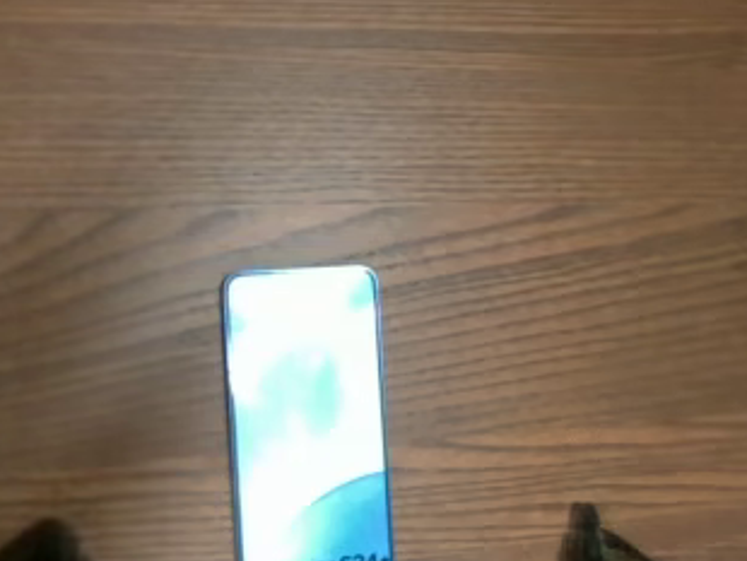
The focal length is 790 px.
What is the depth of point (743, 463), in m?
0.44
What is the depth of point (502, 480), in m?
0.41
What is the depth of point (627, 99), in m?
0.43
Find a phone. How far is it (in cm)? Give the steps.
Position in the image: (300, 311)
Endpoints: (229, 438), (383, 430)
Apparent size = sqrt((383 - 229)^2 + (438 - 430)^2) = 154 px
Actual size ≈ 7.5 cm
Depth = focal length * actual size / apparent size = 790 * 7.5 / 154 = 38.5 cm
